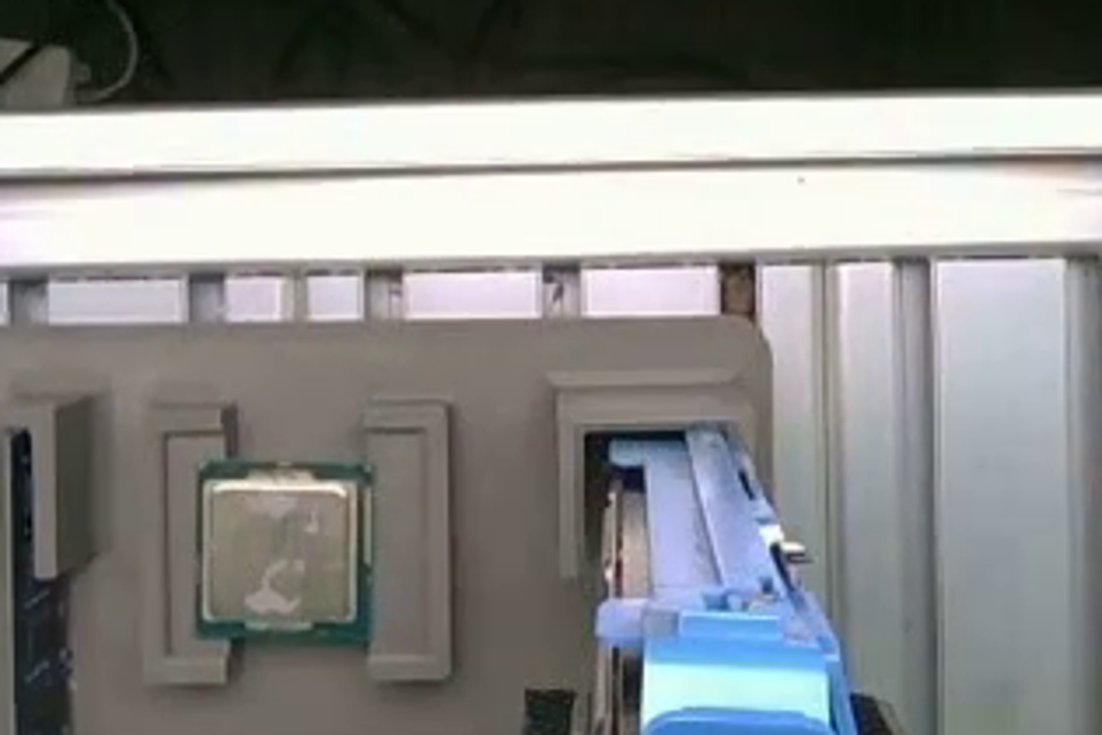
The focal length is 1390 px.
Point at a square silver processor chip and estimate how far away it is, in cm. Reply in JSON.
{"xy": [281, 530], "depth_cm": 29.2}
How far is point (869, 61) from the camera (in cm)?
115.9
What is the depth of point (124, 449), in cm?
29.9
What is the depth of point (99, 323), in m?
0.304
